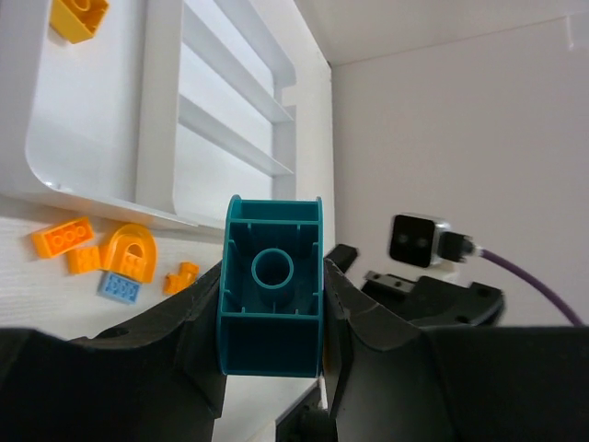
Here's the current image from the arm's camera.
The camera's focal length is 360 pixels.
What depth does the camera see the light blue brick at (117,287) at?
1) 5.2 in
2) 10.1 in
2)

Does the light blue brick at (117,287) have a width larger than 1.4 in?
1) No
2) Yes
1)

